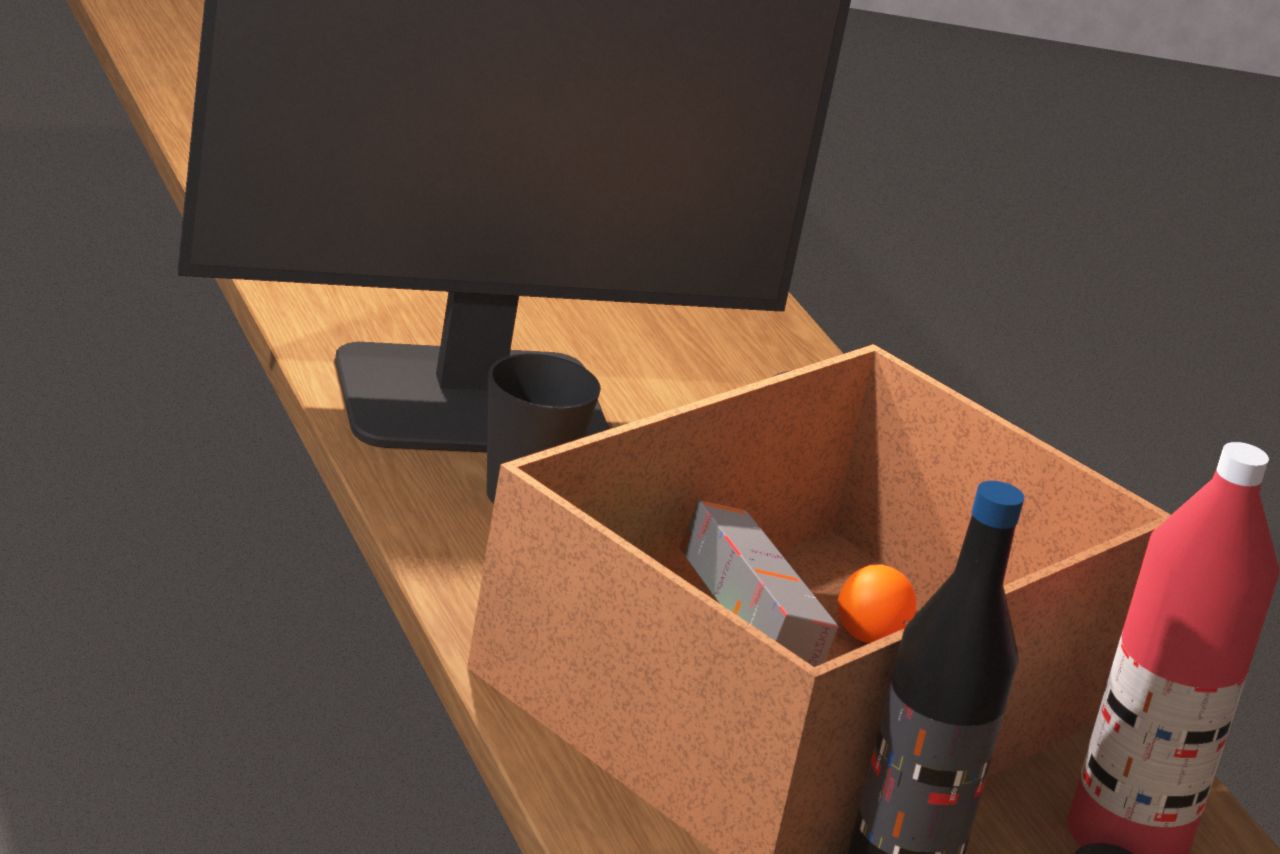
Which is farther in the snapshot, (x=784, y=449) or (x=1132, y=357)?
(x=1132, y=357)

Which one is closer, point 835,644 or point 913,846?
point 913,846

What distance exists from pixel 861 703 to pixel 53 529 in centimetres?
176.6

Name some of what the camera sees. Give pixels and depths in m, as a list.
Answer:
- box [756, 580]: 1.987 m
- bottle [1180, 666]: 1.879 m

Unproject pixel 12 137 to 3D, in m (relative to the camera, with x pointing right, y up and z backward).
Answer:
(-0.968, 0.447, -4.359)

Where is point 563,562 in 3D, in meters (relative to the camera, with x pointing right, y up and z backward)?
(-0.052, -0.093, -1.937)

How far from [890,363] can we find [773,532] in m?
0.163

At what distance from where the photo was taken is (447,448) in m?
2.311

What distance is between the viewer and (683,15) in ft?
7.384

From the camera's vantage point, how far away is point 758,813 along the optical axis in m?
1.855

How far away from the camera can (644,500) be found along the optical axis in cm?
208.9

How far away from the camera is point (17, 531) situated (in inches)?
132.95

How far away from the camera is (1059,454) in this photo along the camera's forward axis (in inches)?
83.33

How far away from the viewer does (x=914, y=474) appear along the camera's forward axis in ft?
7.284

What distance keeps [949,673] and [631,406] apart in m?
0.702

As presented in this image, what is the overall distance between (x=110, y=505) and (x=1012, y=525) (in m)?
1.915

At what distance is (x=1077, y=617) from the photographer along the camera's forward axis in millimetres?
2014

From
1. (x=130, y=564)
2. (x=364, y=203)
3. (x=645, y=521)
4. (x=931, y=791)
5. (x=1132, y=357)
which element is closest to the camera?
(x=931, y=791)
